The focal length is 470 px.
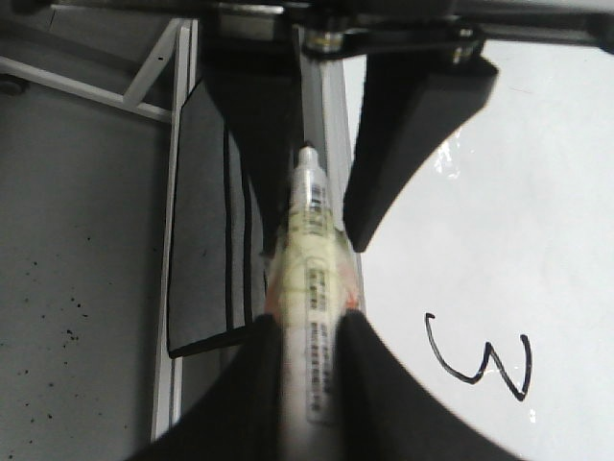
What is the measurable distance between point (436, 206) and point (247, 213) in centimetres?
23.8

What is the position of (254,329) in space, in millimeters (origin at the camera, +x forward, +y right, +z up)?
(103, -12, -24)

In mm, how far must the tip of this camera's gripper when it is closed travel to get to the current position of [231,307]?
388

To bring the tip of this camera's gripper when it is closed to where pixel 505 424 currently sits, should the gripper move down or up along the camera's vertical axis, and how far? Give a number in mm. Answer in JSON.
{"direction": "down", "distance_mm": 82}

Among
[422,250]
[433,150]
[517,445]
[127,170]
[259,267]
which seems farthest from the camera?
[127,170]

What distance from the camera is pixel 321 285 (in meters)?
0.112

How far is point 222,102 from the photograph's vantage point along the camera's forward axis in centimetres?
11.0

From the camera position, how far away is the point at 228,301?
1.634ft

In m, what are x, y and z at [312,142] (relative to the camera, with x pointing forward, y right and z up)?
(0.395, 0.001, 0.065)

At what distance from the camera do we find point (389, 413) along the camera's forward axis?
72 mm

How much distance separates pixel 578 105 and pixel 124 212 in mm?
965

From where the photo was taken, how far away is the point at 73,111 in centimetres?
107.2

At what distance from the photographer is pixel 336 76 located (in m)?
0.382

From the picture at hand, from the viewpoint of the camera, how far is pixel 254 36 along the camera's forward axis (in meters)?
0.102

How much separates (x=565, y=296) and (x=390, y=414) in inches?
9.70

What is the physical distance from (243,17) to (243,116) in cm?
2.2

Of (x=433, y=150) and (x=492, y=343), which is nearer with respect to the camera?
(x=433, y=150)

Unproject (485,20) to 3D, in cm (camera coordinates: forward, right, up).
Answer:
(11.5, 4.3, 4.8)

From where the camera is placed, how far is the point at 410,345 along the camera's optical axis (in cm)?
29.6

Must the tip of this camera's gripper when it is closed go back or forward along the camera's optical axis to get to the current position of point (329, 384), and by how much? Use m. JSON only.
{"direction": "back", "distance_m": 0.026}

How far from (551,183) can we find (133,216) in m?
0.956

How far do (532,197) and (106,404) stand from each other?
0.914 m

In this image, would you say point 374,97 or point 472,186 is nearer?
point 374,97

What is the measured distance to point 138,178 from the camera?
1.111 metres

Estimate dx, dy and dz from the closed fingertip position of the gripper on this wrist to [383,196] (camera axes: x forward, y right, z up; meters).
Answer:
(0.023, 0.021, 0.039)

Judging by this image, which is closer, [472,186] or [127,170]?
[472,186]

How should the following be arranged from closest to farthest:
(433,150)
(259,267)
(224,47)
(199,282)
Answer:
1. (224,47)
2. (433,150)
3. (259,267)
4. (199,282)
